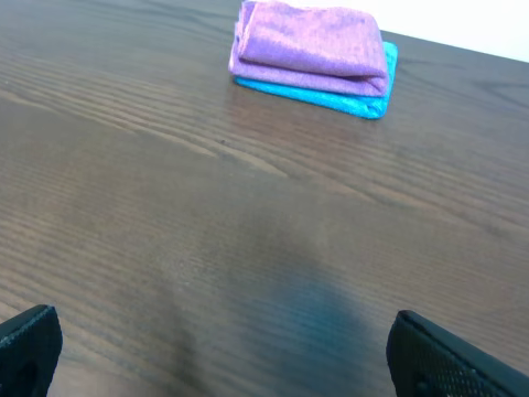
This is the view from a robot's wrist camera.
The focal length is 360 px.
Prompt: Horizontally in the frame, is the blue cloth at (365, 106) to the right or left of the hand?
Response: Right.

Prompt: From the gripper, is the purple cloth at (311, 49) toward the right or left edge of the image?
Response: Right.

